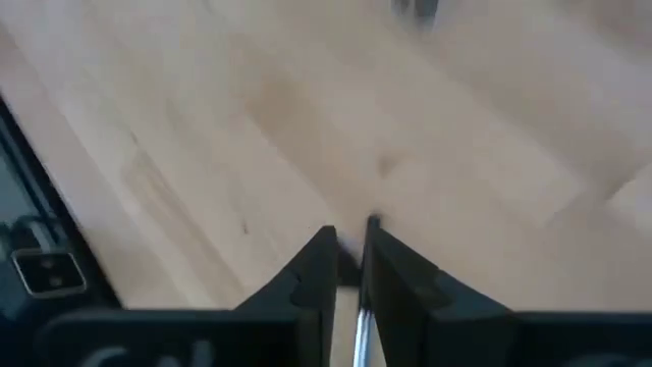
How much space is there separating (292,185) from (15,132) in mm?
304

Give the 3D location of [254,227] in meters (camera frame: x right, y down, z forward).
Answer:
(-0.058, 0.036, 0.268)

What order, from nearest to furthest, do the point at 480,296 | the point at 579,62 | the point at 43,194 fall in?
1. the point at 480,296
2. the point at 579,62
3. the point at 43,194

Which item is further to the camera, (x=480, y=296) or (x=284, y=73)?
(x=284, y=73)

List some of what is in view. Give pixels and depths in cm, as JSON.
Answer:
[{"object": "shaft", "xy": [363, 338], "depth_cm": 23.2}]

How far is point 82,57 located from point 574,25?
449 millimetres

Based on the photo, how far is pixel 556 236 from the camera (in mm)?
222

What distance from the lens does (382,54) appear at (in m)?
0.268

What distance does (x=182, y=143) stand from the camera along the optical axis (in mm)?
296

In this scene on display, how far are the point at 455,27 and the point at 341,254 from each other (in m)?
0.199

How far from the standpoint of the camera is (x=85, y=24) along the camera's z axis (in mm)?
347

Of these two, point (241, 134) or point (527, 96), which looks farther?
point (241, 134)

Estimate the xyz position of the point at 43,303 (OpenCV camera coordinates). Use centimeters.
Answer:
(-21.5, 9.2, 24.9)

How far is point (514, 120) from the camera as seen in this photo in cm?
23.9

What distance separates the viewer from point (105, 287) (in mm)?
277

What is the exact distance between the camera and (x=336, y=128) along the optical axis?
0.872ft

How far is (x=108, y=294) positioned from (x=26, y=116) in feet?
0.724

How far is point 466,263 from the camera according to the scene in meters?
0.231
